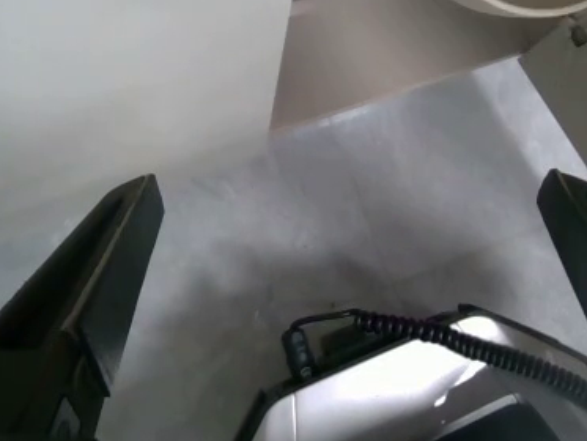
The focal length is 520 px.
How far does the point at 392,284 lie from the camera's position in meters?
0.759

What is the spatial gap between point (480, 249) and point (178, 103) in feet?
1.835

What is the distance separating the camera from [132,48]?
10.72 inches

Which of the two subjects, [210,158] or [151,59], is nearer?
[151,59]

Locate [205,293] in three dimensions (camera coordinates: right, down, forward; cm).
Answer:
(-12.4, 10.3, 73.1)

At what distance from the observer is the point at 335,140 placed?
0.775m

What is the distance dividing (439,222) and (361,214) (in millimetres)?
124

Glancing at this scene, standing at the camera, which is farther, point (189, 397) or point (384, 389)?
point (189, 397)

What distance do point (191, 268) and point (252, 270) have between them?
8.7 centimetres

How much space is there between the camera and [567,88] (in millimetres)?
642

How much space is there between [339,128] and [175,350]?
0.404 meters

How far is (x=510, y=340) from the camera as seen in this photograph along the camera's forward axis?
1.692ft

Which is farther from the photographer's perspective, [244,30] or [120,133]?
[120,133]

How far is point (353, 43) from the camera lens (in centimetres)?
62.3

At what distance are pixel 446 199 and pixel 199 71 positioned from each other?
0.540m

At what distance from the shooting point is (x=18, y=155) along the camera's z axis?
0.361m

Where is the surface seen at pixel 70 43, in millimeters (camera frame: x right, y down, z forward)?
(-106, -85, 245)

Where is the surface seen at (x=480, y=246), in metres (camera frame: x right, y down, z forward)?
(0.291, 0.039, 0.775)

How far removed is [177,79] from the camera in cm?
33.8

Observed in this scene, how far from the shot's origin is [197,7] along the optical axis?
0.257 meters

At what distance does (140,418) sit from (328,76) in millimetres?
522

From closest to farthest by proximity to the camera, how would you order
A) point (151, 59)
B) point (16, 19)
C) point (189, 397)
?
point (16, 19) → point (151, 59) → point (189, 397)

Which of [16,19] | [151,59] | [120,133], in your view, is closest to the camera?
[16,19]
